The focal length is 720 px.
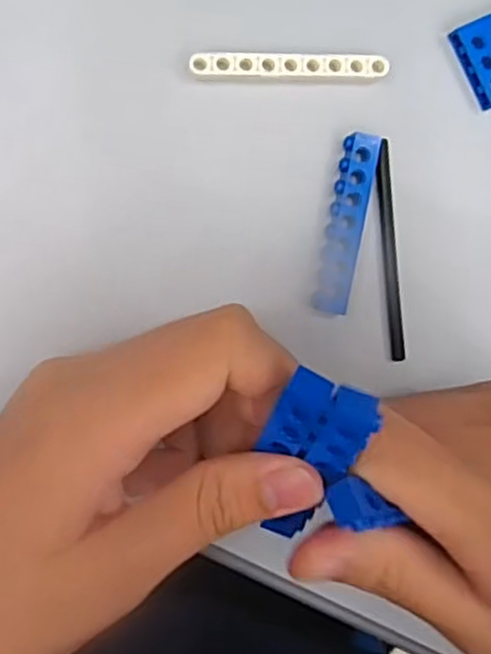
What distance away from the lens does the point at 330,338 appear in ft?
0.844

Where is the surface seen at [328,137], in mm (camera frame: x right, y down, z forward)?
(29, -69, 253)

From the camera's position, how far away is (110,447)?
0.168 metres

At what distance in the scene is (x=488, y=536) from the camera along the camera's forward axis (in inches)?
7.31

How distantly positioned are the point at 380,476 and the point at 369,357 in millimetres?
81

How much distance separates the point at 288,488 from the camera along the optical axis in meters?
0.183

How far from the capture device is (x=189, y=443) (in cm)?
22.1

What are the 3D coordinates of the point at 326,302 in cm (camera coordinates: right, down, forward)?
(2.7, -1.0, 25.1)

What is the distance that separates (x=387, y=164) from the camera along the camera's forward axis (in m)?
0.253

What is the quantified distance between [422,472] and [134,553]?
7.2 centimetres

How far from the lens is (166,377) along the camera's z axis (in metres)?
0.167

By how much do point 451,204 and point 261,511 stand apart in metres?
0.140

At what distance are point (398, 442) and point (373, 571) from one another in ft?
0.108

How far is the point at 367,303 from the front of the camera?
0.259 metres

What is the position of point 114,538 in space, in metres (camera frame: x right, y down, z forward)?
(-0.031, 0.048, 0.176)

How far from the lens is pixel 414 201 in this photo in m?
0.258
